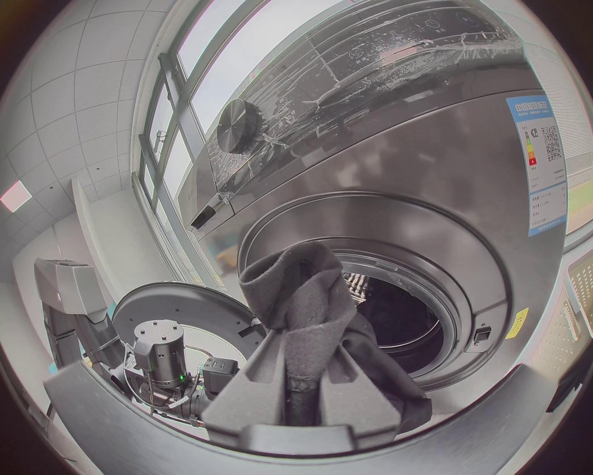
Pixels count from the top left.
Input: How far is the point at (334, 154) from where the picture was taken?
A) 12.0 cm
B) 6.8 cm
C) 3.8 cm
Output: A
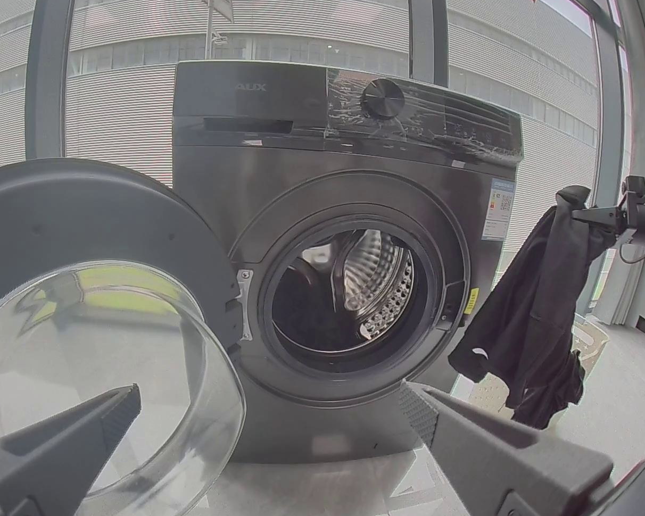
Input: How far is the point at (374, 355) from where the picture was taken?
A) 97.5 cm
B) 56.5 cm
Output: B
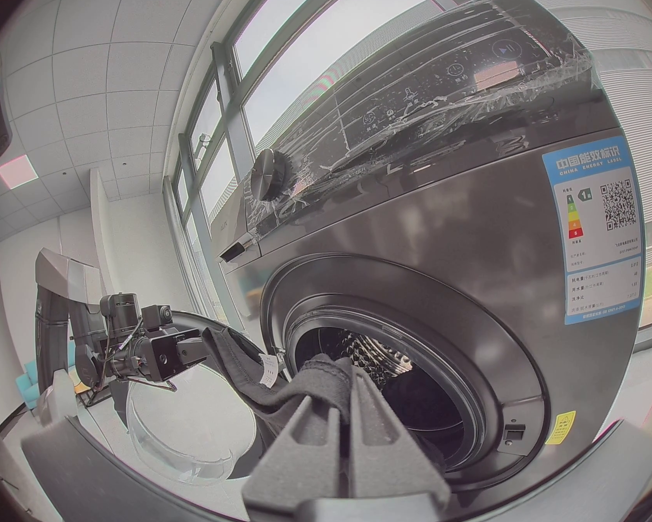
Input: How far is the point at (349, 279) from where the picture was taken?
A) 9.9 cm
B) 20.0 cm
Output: B
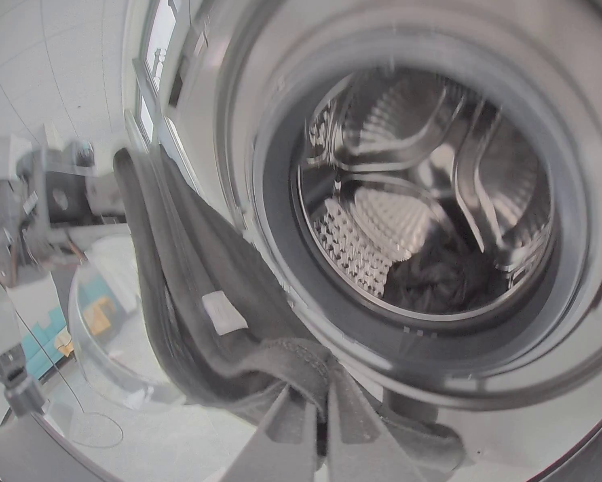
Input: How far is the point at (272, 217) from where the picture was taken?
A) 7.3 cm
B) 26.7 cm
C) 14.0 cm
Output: B
